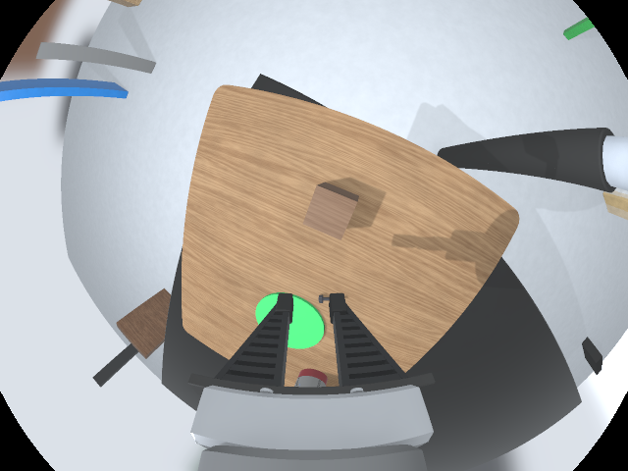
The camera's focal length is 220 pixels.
[request] Okay, the cube at (331,210) versus the spot at pixel (348,60): which one's closer to the camera?
[reply] the cube at (331,210)
[request] Okay, the spot at pixel (532,161) versus the spot at pixel (121,203): which one's closer to the camera?
[reply] the spot at pixel (532,161)
[request] Okay, the coaster at (303,321) versus the spot at pixel (383,52): which one's closer to the camera?
[reply] the coaster at (303,321)
[request] Okay, the spot at pixel (366,301) versus the spot at pixel (235,305): which one's closer to the camera?
[reply] the spot at pixel (366,301)
